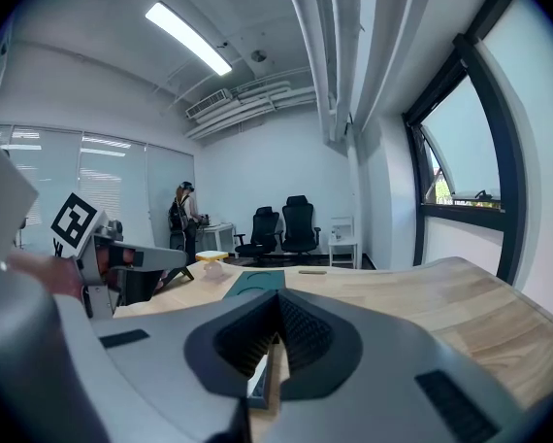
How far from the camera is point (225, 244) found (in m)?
3.085

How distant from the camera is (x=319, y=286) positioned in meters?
0.479

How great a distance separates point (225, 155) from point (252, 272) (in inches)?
117.55

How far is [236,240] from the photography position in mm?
2901

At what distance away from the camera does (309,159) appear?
2.356 meters

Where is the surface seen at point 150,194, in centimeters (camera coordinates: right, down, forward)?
(-219.5, -45.5, 209.0)

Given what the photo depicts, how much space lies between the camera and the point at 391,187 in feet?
3.627

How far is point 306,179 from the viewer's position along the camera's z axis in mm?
2409

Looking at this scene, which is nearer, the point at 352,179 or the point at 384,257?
the point at 384,257

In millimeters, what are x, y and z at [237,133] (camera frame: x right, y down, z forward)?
(-824, -1825, 2727)

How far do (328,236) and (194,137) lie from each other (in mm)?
3335

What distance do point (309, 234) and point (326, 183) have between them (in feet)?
2.964

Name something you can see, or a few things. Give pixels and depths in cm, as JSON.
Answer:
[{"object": "lid", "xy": [211, 255], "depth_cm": 59.5}]

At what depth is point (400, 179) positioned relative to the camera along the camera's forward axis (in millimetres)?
1066

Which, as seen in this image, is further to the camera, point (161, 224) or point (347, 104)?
point (161, 224)

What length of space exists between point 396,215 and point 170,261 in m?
1.567

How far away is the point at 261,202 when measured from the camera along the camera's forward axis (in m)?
2.701

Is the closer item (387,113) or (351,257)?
(387,113)
